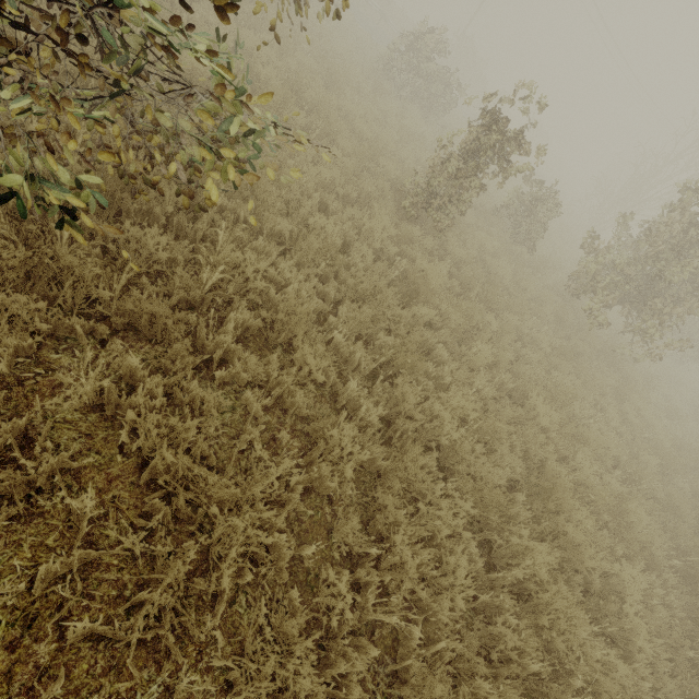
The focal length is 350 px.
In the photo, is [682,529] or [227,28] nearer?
[682,529]

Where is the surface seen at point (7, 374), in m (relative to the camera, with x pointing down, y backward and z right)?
(0.19, -2.64, -2.59)

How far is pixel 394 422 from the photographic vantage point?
14.7 feet

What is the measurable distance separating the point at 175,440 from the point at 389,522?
224 cm

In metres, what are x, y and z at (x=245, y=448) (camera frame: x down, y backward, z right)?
(0.86, -3.03, -0.91)

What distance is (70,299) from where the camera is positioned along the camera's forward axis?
3.02 meters

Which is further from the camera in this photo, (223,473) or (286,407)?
(286,407)

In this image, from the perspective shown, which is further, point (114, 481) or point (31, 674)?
point (114, 481)

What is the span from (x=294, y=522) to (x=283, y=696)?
1152mm

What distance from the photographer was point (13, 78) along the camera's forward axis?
205 centimetres

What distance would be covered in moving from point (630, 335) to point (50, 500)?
17.4 metres

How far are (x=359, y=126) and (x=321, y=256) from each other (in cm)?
592

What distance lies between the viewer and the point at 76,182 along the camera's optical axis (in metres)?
2.31

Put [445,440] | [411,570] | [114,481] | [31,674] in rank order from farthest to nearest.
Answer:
[445,440] > [411,570] > [114,481] > [31,674]

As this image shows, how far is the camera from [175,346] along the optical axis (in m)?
3.11

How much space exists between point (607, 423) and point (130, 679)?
944 centimetres

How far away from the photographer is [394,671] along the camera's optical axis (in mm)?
3000

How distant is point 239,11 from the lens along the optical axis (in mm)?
9391

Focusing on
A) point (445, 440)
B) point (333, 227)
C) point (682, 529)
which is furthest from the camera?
point (682, 529)

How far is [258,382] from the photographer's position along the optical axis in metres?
3.67

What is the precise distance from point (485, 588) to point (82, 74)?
542 centimetres

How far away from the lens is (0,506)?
2.25 metres

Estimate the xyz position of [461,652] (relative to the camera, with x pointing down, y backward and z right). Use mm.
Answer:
(2698, -3111, 997)
